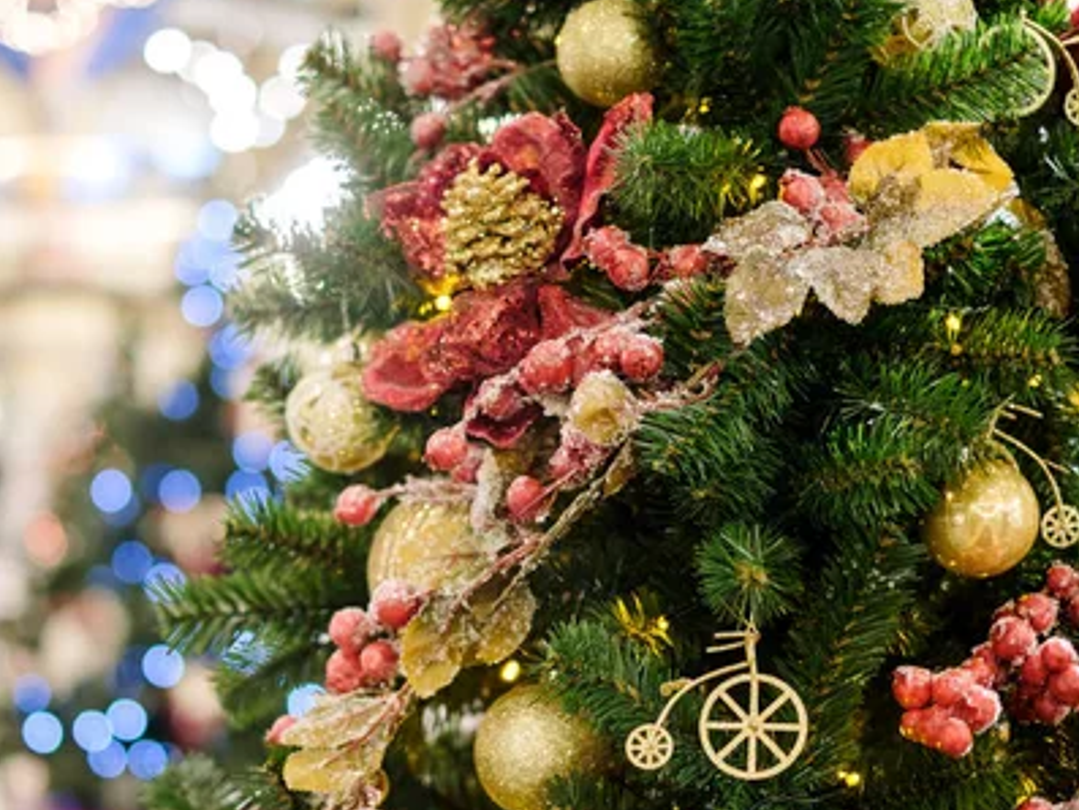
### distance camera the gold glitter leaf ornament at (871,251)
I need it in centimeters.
Approximately 128.0 cm.

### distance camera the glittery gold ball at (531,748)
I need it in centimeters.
Approximately 136.8 cm.

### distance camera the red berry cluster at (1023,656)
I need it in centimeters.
Approximately 128.4 cm.

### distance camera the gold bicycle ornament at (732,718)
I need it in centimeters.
Approximately 131.5 cm.

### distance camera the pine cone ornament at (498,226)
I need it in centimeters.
Approximately 139.8 cm.

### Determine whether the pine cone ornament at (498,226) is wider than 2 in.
Yes.

